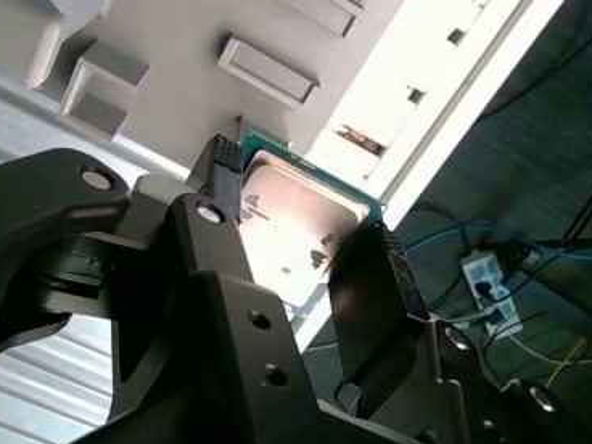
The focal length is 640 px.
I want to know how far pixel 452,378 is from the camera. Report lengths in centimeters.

10.7cm

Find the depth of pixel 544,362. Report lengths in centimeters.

155.1cm

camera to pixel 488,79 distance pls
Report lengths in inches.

15.2in

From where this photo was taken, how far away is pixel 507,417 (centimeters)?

10.2cm

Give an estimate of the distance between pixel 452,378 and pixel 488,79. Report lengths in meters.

0.313m

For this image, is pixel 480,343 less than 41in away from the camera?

no

